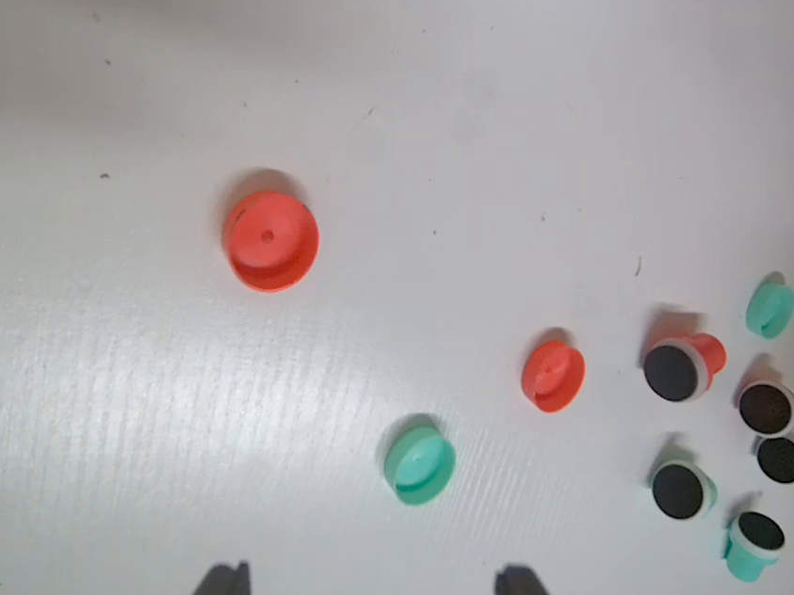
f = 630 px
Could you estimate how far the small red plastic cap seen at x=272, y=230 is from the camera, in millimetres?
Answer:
Around 178 millimetres
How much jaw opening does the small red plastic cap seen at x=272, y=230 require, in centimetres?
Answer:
Around 3 centimetres
